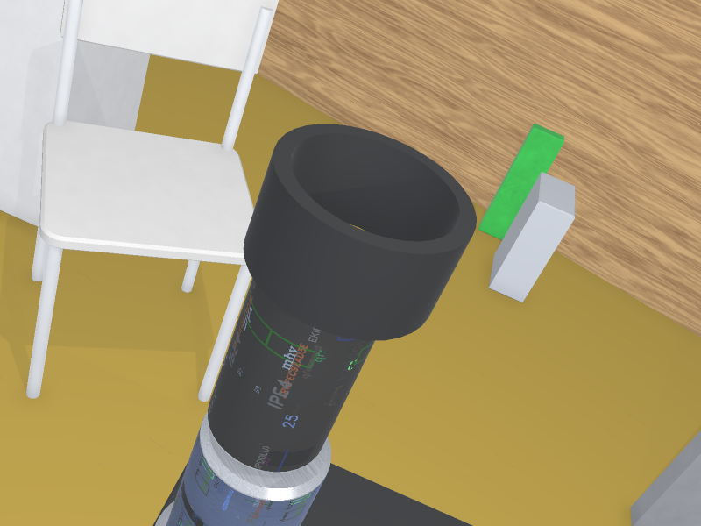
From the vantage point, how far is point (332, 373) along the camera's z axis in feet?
1.225

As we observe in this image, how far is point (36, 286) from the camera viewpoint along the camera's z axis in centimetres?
201.0

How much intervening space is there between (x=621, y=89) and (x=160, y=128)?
5.130 ft

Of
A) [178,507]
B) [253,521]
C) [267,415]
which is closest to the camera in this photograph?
[267,415]

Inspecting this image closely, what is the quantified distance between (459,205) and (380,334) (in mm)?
66

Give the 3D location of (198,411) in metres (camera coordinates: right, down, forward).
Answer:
(-0.355, 0.347, 1.878)

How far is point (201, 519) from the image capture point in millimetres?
435

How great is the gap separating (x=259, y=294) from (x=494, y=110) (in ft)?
8.783

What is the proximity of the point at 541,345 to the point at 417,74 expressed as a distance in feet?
3.700

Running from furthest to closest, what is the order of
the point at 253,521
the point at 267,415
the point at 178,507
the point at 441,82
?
1. the point at 441,82
2. the point at 178,507
3. the point at 253,521
4. the point at 267,415

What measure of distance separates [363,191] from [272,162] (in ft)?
0.233

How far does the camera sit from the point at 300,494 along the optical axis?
420 millimetres

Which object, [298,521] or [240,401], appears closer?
[240,401]

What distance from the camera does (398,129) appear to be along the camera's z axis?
3.135m

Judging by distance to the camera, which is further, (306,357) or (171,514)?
(171,514)

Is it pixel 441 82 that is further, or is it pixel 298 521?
pixel 441 82

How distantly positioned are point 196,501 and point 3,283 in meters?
1.730

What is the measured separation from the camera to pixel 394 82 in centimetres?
306.1

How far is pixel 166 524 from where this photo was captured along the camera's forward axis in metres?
0.500

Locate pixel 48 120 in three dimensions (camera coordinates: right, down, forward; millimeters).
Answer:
(-744, -351, 1983)

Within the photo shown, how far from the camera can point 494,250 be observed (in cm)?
288.6

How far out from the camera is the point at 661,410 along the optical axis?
2.483 metres

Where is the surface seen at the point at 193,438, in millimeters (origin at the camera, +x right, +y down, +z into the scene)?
(-355, 396, 1813)
